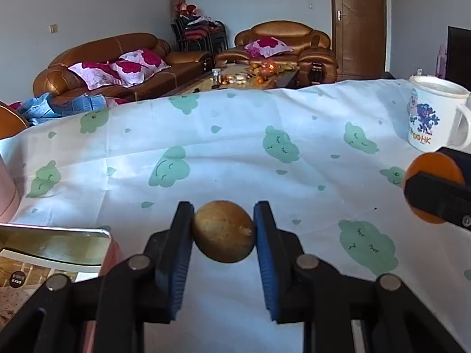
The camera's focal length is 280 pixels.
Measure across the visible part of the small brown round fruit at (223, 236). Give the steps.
Actual size ≈ 2.5 cm
Edges: (223, 200), (223, 263)
Size in the image = 263 - 200 = 63 px
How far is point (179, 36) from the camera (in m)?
3.96
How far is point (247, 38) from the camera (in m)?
3.78
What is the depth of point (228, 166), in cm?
32.5
